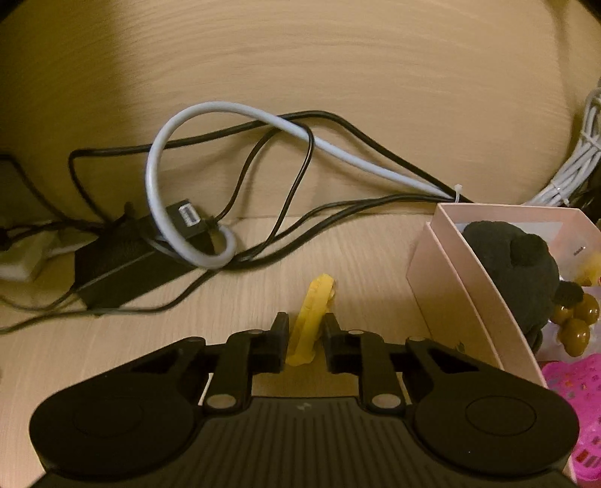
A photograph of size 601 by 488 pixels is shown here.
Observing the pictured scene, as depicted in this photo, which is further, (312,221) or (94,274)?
(312,221)

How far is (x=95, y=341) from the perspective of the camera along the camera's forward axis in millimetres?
151

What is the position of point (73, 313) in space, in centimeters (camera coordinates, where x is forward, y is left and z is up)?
(16.5, 18.6, -5.2)

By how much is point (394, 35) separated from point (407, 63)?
0.97 inches

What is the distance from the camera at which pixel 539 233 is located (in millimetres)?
184

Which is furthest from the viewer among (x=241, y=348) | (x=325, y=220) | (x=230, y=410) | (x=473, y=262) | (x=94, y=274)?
(x=325, y=220)

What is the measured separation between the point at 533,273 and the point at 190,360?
16.4cm

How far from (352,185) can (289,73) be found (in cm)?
10.9

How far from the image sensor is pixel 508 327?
0.10m

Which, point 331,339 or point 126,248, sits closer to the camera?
point 331,339

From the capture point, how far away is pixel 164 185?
0.21 metres

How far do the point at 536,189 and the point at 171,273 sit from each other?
0.39 m

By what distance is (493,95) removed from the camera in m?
0.18

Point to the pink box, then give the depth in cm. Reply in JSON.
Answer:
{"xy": [451, 278], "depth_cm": 14.2}

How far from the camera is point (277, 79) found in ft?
0.56

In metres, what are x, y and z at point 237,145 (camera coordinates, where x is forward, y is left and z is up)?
(0.202, 0.052, 0.080)

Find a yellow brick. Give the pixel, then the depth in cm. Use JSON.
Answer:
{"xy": [314, 308], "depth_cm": 14.7}

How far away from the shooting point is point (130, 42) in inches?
5.18

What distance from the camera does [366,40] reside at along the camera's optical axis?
6.07 inches
